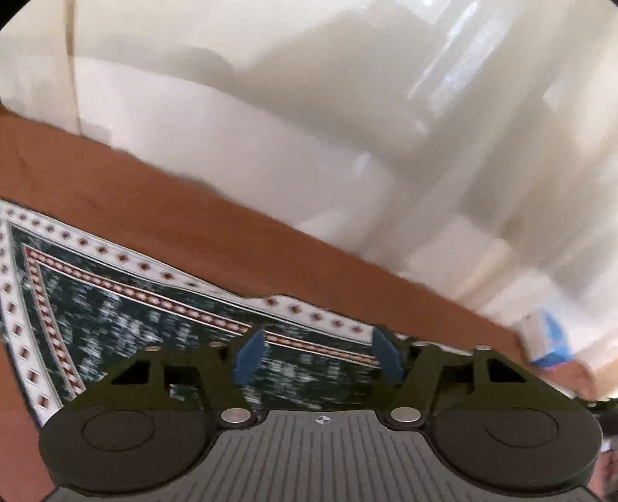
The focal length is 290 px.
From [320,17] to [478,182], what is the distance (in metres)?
0.219

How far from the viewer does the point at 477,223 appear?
30.3 centimetres

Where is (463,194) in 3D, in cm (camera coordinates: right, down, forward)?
(15.4, -7.0, 27.5)

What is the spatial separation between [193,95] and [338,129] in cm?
14.1

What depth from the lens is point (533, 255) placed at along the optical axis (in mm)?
331

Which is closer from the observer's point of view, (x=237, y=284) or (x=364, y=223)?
(x=237, y=284)

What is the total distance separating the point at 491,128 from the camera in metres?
0.212

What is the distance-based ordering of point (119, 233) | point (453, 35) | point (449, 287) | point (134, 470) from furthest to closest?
point (449, 287) → point (119, 233) → point (453, 35) → point (134, 470)

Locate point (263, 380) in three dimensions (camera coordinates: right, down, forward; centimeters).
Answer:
(-4.3, 9.4, 20.5)

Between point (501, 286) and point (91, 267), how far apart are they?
0.520 metres

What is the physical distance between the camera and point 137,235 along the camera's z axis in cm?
23.0

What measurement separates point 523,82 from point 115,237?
0.393m

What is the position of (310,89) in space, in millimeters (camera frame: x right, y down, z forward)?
(-8, -143, 211)

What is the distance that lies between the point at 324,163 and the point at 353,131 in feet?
0.147

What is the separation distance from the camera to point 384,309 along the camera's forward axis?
317 millimetres

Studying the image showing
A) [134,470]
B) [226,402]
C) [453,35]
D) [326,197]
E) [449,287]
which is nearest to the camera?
[134,470]

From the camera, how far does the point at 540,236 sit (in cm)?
30.1

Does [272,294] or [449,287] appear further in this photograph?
[449,287]

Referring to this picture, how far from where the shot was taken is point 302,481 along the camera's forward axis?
41 millimetres

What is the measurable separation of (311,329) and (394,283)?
0.475 feet

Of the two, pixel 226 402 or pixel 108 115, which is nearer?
pixel 226 402

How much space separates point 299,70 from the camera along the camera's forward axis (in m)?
0.198

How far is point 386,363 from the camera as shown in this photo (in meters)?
0.105
